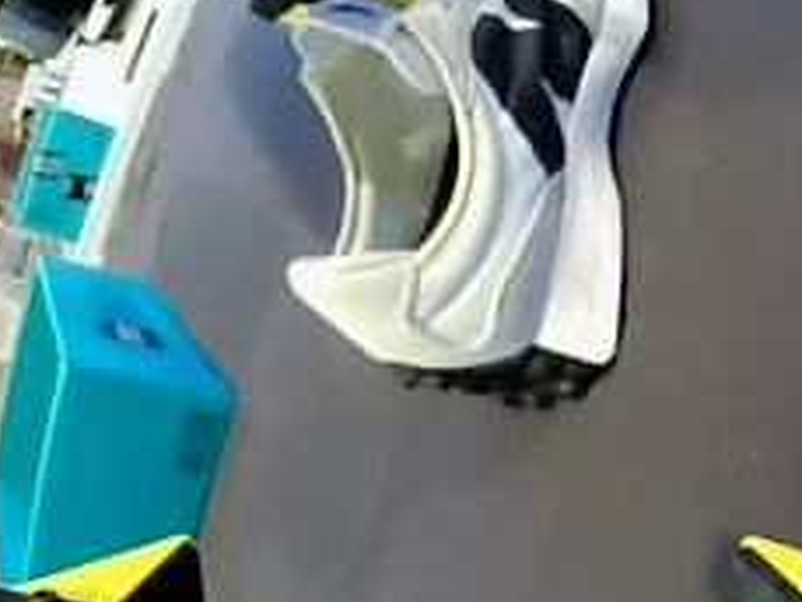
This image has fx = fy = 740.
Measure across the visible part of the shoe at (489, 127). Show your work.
True span: about 12.6 cm
Edge pixels: (322, 112), (612, 139)
Span in the image = sqrt((612 - 322)^2 + (139 - 112)^2) = 291 px
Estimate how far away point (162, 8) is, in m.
1.518
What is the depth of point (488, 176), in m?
0.272
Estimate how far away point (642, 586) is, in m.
0.253
